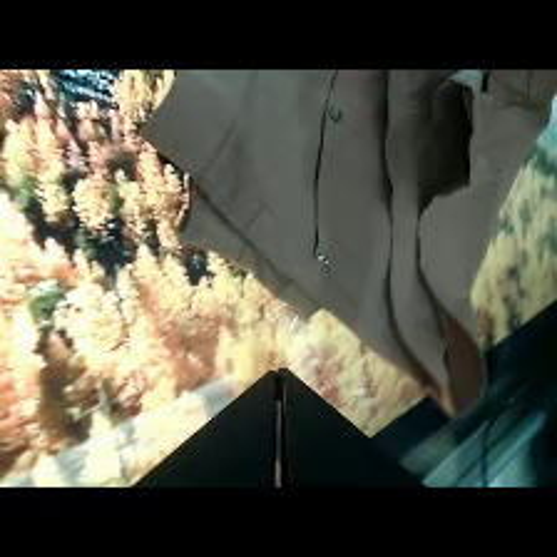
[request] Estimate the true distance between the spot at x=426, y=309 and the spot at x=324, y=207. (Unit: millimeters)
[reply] My estimate is 148 millimeters.
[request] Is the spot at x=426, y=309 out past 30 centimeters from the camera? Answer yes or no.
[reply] yes
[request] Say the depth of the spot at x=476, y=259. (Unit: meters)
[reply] Close to 0.540 meters.
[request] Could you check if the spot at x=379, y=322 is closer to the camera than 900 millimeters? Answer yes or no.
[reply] yes
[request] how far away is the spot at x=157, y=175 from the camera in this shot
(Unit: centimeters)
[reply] 35.0 centimeters, roughly.
